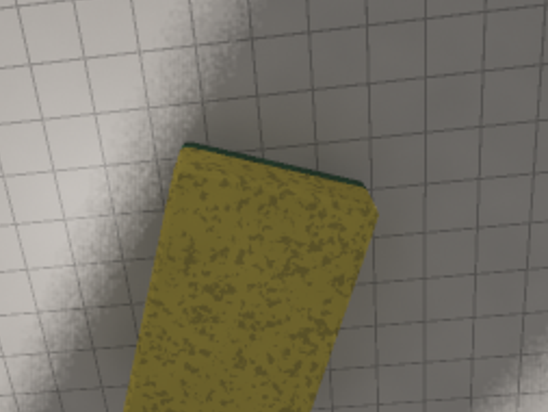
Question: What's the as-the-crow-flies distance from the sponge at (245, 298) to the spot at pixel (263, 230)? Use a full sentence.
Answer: In the real scene, the sponge at (245, 298) and the spot at pixel (263, 230) are separated by 24mm, point to point.

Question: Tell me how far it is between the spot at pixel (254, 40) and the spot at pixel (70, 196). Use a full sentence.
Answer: The distance separating the spot at pixel (254, 40) and the spot at pixel (70, 196) is roughly 82mm.

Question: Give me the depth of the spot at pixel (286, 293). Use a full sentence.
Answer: The estimated depth of the spot at pixel (286, 293) from the camera is 215mm.

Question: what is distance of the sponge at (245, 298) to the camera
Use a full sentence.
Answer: Relative to the camera, the sponge at (245, 298) sits at a depth of 215mm.

